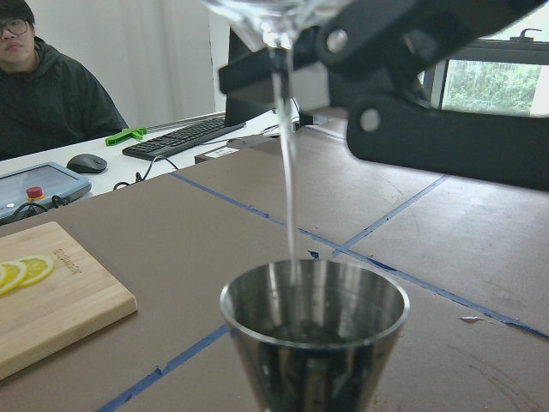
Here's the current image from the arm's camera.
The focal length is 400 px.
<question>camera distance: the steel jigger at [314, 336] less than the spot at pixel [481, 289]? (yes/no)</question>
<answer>yes</answer>
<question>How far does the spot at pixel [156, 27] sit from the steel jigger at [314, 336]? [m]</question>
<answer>2.589</answer>
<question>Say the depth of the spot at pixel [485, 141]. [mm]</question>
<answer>73</answer>
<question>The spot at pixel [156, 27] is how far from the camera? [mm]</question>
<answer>2372</answer>
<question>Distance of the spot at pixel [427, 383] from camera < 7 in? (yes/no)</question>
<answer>no</answer>
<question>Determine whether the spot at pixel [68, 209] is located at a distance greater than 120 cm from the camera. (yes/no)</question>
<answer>no</answer>
